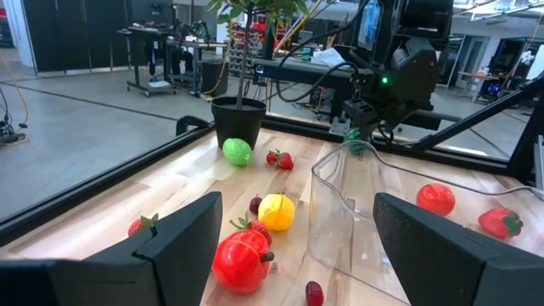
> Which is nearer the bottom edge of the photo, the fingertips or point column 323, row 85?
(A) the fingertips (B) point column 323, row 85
(A) the fingertips
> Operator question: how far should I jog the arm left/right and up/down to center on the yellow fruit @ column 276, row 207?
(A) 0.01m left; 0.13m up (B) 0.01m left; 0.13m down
(B) 0.01m left; 0.13m down
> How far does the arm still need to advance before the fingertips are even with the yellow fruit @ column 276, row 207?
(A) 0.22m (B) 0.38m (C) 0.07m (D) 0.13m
(A) 0.22m
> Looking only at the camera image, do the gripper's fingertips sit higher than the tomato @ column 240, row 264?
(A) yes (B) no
(A) yes
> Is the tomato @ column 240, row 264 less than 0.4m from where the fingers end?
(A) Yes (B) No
(A) Yes
